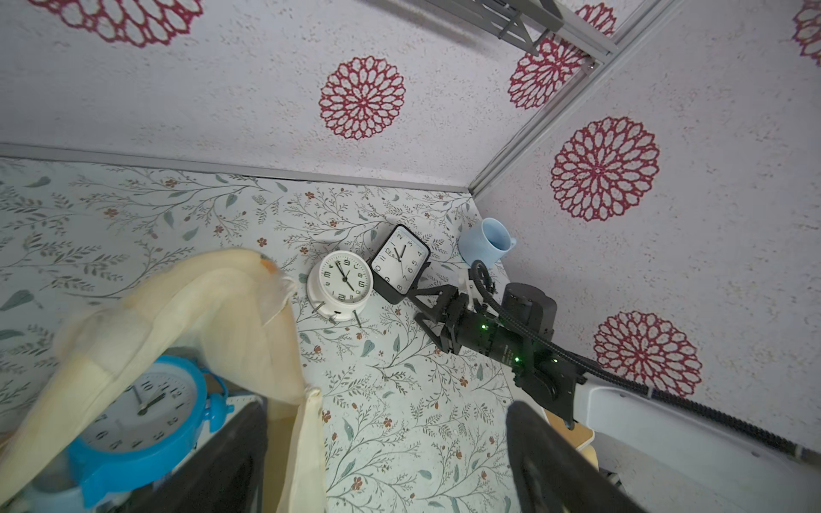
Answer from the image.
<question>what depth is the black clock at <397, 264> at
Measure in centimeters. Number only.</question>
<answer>56.9</answer>
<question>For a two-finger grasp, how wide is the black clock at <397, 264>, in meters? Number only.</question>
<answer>0.098</answer>
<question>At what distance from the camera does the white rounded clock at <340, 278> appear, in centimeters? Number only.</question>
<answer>49.5</answer>
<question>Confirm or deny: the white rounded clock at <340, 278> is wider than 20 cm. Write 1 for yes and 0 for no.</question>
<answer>0</answer>
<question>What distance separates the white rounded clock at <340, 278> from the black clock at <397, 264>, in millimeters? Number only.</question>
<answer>126</answer>
